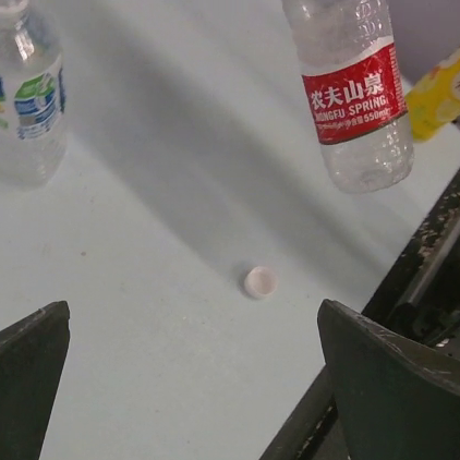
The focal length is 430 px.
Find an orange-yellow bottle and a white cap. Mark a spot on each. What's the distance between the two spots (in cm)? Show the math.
Orange-yellow bottle: pixel (452, 86), depth: about 50.2 cm
White cap: pixel (262, 280), depth: about 43.9 cm
Offset across the image: about 32.9 cm
Depth offset = 50.2 - 43.9 = 6.3 cm
Distance = sqrt(offset across the image^2 + depth offset^2) = sqrt(32.9^2 + 6.3^2) = 33.5 cm
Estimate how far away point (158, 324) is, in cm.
40.2
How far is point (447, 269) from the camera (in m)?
0.497
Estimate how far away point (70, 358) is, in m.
0.371
